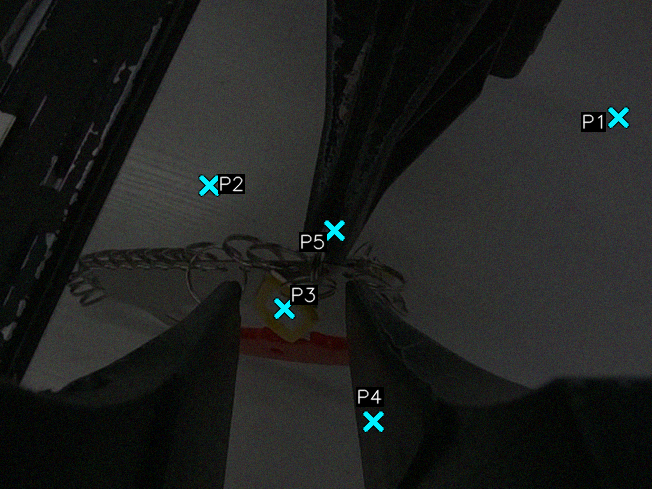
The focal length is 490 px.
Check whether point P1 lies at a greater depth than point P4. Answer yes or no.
Yes

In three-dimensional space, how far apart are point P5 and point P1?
30.8 centimetres

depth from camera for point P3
16.3 centimetres

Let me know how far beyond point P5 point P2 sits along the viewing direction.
14.0 centimetres

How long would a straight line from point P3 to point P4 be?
7.0 centimetres

